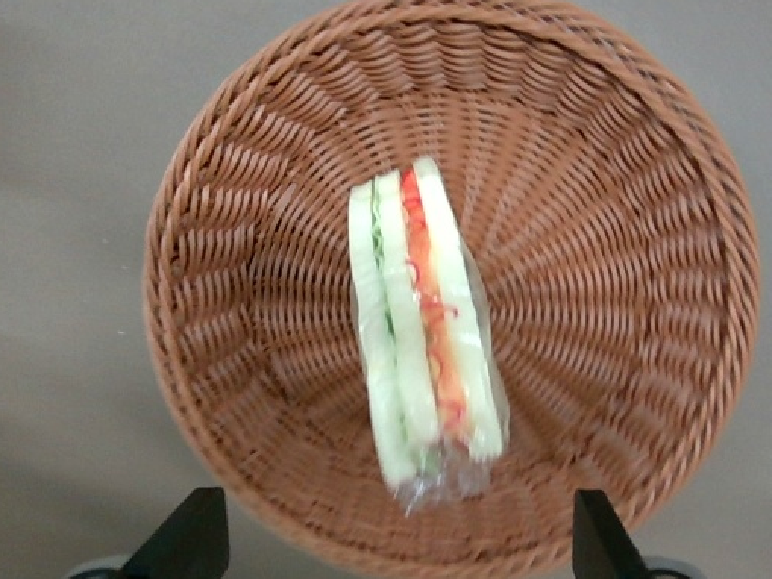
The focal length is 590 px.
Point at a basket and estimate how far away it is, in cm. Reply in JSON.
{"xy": [642, 317], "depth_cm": 32.1}
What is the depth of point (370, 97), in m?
0.29
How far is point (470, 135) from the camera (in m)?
0.30
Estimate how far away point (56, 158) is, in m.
0.32
